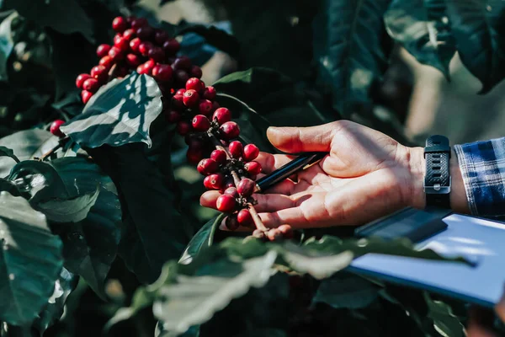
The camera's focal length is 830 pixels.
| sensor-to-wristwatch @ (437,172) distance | 776 millimeters |
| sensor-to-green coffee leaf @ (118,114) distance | 715 millimeters |
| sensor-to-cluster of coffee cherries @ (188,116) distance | 747 millimeters |
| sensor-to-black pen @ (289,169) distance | 757 millimeters |
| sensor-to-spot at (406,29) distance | 821 millimeters |
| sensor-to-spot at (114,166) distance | 754 millimeters |
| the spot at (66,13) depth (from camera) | 843 millimeters |
